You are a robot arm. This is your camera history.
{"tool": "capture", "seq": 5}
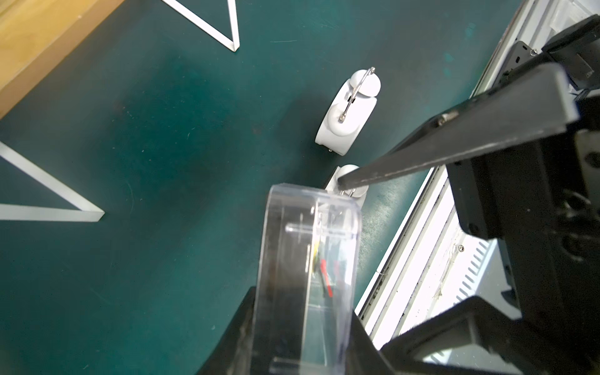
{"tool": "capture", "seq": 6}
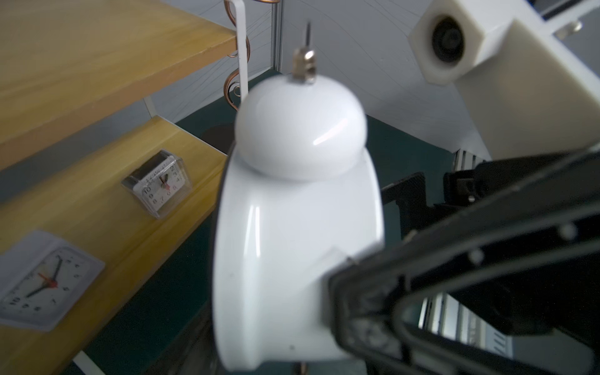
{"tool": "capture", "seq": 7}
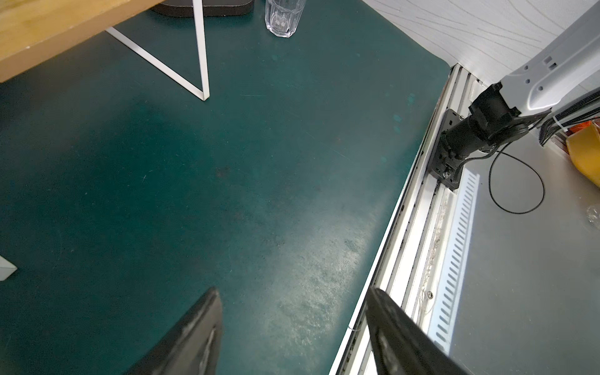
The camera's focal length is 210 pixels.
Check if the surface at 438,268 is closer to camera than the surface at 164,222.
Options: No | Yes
No
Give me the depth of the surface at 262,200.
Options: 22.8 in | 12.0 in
12.0 in
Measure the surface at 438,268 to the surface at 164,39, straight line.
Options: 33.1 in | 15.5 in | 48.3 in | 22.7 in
22.7 in
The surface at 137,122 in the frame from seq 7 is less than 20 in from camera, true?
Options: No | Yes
Yes
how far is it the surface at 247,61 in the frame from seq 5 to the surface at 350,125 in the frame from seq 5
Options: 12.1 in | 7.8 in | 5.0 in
7.8 in
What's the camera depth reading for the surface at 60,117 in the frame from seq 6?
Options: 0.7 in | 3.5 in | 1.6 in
3.5 in
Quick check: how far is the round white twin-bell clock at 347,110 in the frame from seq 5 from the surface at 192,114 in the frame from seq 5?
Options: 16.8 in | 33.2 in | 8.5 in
8.5 in
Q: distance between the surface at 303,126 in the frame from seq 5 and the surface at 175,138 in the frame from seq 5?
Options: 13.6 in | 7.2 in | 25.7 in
7.2 in
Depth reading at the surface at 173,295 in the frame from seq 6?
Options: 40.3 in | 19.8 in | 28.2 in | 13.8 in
13.8 in
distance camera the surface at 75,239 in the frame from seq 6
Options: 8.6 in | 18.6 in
8.6 in
